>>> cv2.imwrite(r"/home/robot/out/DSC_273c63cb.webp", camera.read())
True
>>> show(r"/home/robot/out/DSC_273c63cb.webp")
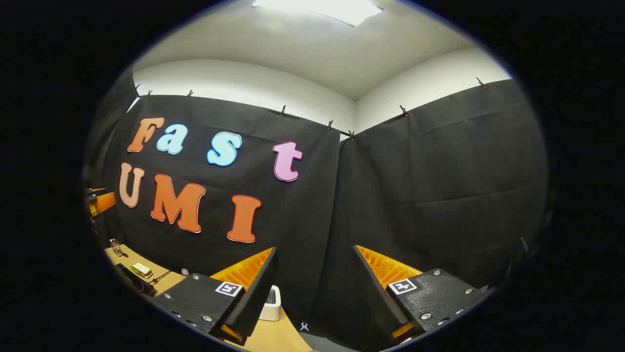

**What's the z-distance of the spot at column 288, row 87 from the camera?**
~1398 mm.

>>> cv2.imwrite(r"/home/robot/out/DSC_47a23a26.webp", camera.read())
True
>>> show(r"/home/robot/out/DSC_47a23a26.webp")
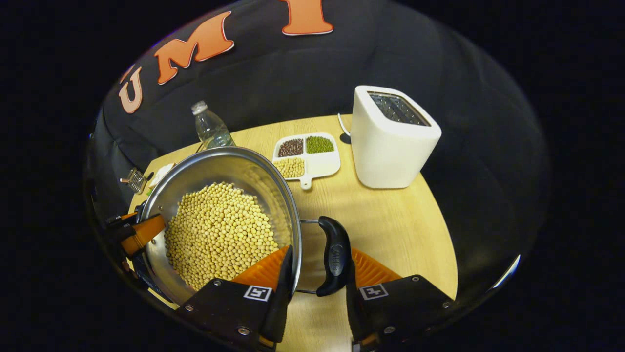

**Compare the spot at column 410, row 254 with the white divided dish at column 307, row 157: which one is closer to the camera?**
The spot at column 410, row 254.

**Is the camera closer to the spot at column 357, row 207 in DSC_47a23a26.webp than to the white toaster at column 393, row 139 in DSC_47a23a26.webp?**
No.

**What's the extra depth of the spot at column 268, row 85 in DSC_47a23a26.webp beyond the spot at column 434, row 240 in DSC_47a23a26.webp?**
~208 mm.

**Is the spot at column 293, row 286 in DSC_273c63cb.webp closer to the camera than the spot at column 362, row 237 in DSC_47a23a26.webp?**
No.

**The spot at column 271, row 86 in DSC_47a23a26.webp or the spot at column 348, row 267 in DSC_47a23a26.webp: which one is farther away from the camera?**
The spot at column 271, row 86 in DSC_47a23a26.webp.

